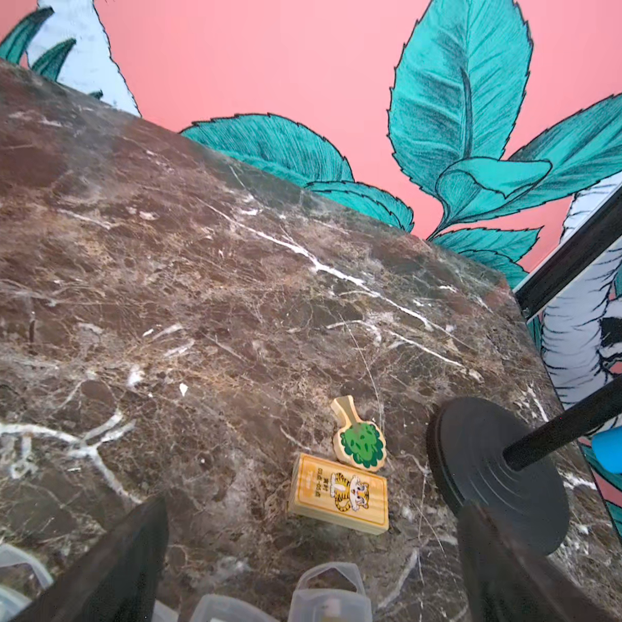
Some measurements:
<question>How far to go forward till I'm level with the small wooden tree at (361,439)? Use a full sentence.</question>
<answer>Counting only the direction the gripper points, the small wooden tree at (361,439) is ahead of the jaw tips by 0.125 m.</answer>
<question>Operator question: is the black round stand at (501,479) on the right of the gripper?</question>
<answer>yep</answer>
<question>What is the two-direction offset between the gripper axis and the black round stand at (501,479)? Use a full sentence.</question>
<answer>To line the gripper up with the black round stand at (501,479) in its own frame, it should move 0.142 m right and 0.128 m down.</answer>
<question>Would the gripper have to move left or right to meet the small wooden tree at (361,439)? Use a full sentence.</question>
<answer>Relative to my fingers, the small wooden tree at (361,439) is on my right.</answer>
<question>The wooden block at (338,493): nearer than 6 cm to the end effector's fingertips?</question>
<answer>nope</answer>
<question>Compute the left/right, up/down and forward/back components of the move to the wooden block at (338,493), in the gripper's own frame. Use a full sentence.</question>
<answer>The TCP reaches the wooden block at (338,493) after a tool-frame translation of 0.016 m right, 0.094 m down and 0.083 m forward.</answer>
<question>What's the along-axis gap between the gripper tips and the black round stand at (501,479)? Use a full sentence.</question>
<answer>The black round stand at (501,479) lies ahead of the gripper tips, along the gripper axis, by 0.122 m.</answer>
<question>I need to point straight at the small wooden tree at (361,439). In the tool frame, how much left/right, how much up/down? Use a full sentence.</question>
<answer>The sideways and vertical offset from the gripper's axis to the small wooden tree at (361,439) is 0.035 m right and 0.095 m down.</answer>
